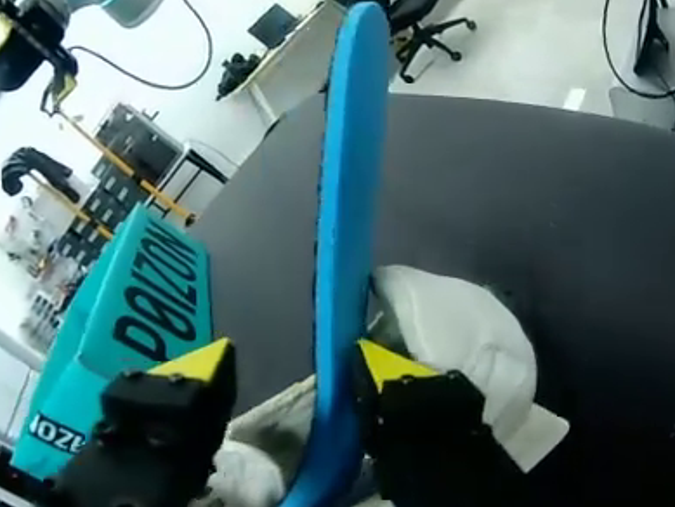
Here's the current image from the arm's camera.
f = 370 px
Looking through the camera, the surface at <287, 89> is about 2.9 meters away.
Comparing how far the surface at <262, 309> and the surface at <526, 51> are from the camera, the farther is the surface at <526, 51>.
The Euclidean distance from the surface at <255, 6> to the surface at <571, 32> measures 2.4 meters.
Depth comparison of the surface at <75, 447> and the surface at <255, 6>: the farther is the surface at <255, 6>.
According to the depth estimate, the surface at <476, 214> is 0.3 meters from the camera.
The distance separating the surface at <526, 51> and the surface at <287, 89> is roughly 2.1 meters.
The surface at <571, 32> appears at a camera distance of 1.3 meters.
